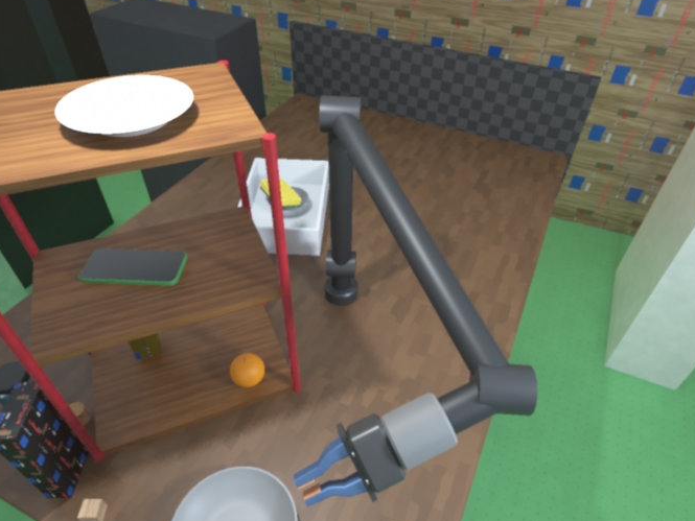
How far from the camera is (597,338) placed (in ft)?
7.116

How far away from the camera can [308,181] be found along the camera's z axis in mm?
1371

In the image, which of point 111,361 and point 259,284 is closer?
point 259,284

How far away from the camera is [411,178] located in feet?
4.644

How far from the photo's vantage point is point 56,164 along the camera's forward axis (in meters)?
0.500

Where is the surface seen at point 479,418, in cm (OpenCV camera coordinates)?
(13.8, 16.5, 50.2)

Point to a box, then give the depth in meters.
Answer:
[39, 442], 0.663 meters

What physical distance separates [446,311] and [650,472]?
1672 millimetres

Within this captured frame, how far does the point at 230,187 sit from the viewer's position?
136.6cm

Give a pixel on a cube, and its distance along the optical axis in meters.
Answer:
(92, 511), 0.701 meters

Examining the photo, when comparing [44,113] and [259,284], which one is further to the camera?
[259,284]

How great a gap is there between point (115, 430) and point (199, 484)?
194 mm

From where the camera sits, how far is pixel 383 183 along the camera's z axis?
655mm

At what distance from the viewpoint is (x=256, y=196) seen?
4.363 feet

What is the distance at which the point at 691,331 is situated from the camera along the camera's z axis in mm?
1774

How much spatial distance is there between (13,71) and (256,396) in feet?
6.379

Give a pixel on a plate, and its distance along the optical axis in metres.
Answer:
(124,105), 0.590 metres

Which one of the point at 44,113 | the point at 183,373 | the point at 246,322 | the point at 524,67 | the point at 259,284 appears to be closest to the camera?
the point at 44,113

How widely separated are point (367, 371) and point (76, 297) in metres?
0.502

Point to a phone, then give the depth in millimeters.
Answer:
[134,266], 737 millimeters

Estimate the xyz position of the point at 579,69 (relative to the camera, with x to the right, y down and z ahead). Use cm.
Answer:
(109.2, -89.9, 231.6)
